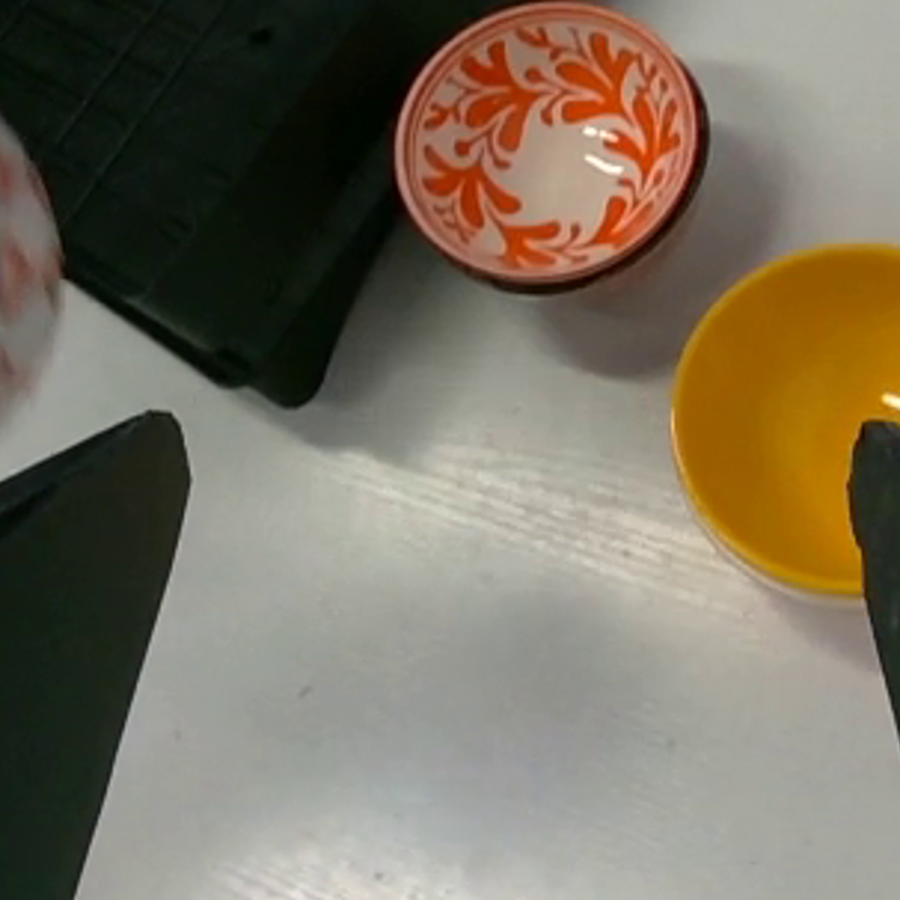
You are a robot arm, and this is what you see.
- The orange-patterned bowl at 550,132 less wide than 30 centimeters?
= Yes
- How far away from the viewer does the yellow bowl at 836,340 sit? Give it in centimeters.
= 39.1
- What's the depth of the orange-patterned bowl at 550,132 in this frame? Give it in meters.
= 0.479
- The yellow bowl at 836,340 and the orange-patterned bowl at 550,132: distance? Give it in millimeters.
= 154
